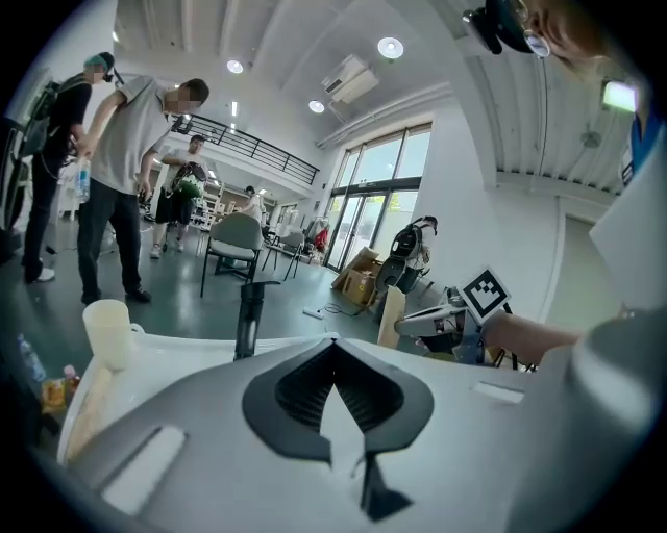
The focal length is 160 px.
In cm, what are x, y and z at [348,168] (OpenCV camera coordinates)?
(56.9, -335.4, 508.9)

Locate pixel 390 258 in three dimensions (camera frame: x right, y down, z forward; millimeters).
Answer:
(727, -43, 1911)

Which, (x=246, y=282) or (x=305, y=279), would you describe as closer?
(x=246, y=282)

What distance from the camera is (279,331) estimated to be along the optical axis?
1.164 m

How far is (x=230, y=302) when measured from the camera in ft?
4.176

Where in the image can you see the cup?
[109,331]

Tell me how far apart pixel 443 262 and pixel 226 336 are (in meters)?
2.795

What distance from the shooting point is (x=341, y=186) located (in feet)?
16.836

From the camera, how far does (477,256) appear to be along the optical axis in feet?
5.789

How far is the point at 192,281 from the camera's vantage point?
1300mm

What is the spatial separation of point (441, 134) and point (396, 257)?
295.8 cm

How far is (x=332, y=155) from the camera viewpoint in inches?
214.17

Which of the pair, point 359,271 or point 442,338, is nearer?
point 442,338

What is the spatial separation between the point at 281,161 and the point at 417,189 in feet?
16.245

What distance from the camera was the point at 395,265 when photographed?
1.812m

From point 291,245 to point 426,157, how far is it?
3180 mm

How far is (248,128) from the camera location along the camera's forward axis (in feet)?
13.934

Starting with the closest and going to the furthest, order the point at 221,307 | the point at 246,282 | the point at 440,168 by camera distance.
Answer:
the point at 221,307
the point at 246,282
the point at 440,168
